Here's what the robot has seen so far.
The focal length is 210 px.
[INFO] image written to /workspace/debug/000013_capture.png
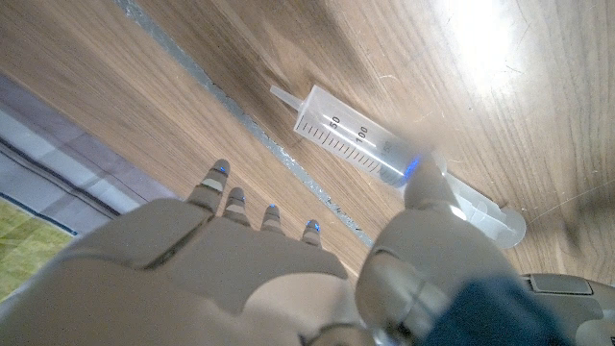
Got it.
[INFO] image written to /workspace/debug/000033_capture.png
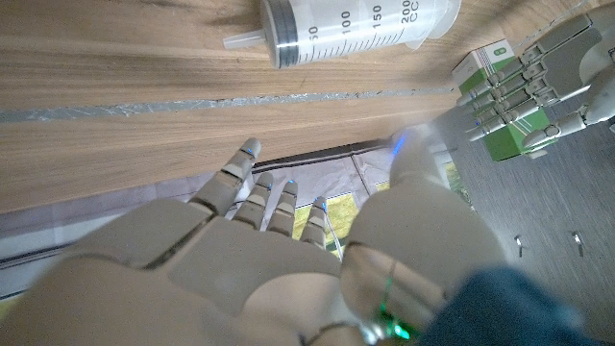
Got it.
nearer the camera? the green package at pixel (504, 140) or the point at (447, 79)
The green package at pixel (504, 140) is closer.

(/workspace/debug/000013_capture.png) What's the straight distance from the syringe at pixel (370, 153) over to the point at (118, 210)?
approx 40.5 centimeters

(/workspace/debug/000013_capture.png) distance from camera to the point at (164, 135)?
Depth: 32.5 centimeters.

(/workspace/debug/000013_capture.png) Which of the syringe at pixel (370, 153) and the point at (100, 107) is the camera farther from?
The point at (100, 107) is further.

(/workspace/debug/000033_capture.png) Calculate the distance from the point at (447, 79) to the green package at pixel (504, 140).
My estimate is 18.3 centimeters.

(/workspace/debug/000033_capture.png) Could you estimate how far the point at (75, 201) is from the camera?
Approximately 38.3 centimeters.

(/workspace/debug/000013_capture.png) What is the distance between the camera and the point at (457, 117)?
I'd estimate 22.3 centimeters.

